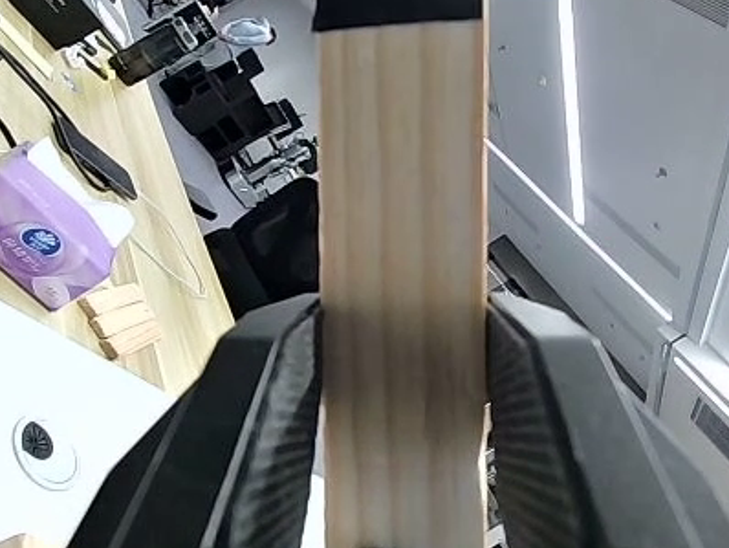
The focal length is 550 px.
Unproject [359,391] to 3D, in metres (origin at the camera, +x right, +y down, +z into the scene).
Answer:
(-0.001, 0.020, 0.093)

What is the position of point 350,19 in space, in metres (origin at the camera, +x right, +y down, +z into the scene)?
(-0.002, -0.041, 0.092)

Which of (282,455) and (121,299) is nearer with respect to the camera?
(282,455)

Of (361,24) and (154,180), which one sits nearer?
(361,24)

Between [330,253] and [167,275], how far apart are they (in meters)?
0.844

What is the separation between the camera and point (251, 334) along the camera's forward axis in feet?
0.267

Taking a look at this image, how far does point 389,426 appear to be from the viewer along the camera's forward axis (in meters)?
0.092

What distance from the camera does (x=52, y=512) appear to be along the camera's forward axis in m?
0.381

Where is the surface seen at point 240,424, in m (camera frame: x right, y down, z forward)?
(-0.014, 0.017, 0.062)

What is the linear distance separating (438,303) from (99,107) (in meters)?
1.175

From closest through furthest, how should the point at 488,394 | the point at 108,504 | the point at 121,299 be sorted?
the point at 108,504 < the point at 488,394 < the point at 121,299

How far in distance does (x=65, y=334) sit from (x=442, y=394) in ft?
1.750

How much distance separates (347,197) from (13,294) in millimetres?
506

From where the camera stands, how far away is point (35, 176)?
0.508 meters

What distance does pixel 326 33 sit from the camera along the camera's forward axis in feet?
0.306

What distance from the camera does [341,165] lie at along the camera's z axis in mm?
93

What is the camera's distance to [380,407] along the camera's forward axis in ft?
0.303

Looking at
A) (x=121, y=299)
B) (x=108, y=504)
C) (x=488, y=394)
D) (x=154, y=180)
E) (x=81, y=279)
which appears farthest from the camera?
(x=154, y=180)

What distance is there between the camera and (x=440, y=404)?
0.091 m

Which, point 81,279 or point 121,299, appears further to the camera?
point 121,299

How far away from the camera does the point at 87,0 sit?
1006mm

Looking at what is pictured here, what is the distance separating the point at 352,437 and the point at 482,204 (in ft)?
0.147

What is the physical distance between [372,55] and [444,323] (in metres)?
0.045
